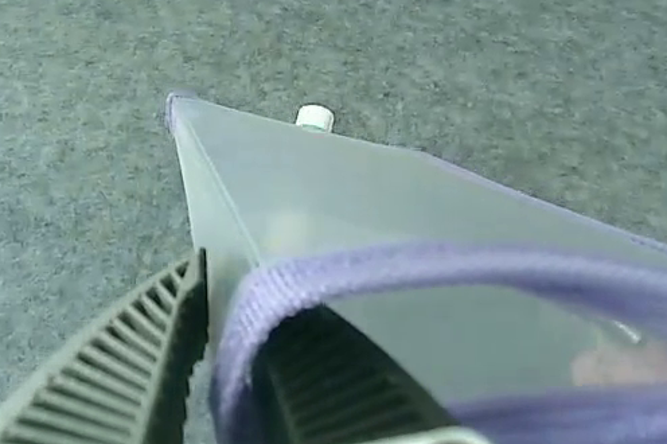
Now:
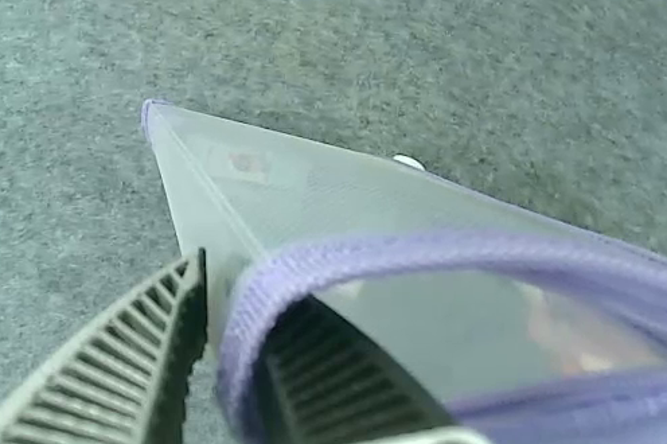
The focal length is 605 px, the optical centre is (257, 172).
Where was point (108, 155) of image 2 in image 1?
[13, 197]
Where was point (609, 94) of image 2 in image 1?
[482, 5]
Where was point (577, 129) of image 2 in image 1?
[464, 42]
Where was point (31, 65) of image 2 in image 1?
out of view
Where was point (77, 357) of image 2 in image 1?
on the gripper
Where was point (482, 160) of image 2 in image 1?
[384, 94]
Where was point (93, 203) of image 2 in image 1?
[8, 247]
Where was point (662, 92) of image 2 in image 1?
out of view
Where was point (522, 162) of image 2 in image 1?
[423, 84]
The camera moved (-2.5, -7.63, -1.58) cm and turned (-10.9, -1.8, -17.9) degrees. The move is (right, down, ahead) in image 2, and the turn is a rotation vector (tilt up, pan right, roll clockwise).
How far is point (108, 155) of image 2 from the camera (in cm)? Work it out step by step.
In image 1: (13, 197)
Lens distortion: small
Corrected for the turn = (13, 197) rotated by (10.9, 1.8, 17.9) degrees = (52, 9)
Disparity in y = 9 − 155 = -146 px
Pixels from centre = 9 − 172 = -163 px
Depth = (focal length × move down − pixels from centre × move ahead) / disparity = (605 × (-7.63) − (-163) × (-1.58)) / (-146) = (-4616.15 − 257.54) / (-146) = -4873.69 / (-146) = 33.4 cm
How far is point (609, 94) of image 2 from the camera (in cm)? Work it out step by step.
In image 1: (482, 5)
Lens distortion: small
Corrected for the turn = (482, 5) rotated by (10.9, 1.8, 17.9) degrees = (581, -39)
Disparity in y = -39 − 94 = -133 px
Pixels from centre = -39 − 172 = -211 px
Depth = (focal length × move down − pixels from centre × move ahead) / disparity = (605 × (-7.63) − (-211) × (-1.58)) / (-133) = (-4616.15 − 333.38) / (-133) = -4949.53 / (-133) = 37.2 cm
